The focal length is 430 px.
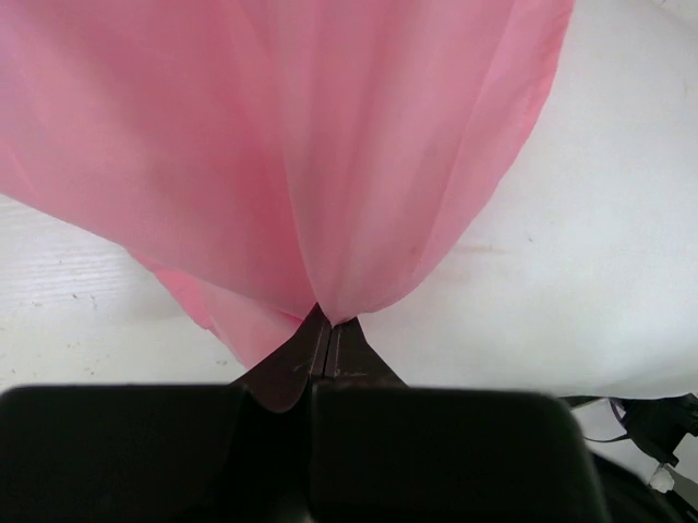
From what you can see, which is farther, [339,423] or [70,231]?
[70,231]

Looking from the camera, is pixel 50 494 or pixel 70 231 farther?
pixel 70 231

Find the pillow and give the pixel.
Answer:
(578, 240)

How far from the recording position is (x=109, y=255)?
12.29 inches

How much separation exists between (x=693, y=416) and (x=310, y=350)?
56.1cm

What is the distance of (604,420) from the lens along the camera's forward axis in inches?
27.46

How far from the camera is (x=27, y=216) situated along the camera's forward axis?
0.927 ft

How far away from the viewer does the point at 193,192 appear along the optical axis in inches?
7.04

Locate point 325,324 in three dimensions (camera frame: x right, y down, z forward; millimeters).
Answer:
(-7, 16, 120)

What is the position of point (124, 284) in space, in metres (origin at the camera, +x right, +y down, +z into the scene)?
(-0.172, 0.015, 0.326)

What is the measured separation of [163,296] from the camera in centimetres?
34.1

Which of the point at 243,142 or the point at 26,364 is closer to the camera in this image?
the point at 243,142

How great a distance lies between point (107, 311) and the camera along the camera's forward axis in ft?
1.083

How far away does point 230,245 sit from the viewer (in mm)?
180

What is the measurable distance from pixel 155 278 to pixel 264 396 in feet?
0.960

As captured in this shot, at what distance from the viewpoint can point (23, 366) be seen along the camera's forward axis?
1.070 feet

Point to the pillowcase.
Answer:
[327,131]

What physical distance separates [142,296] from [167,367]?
0.241 ft
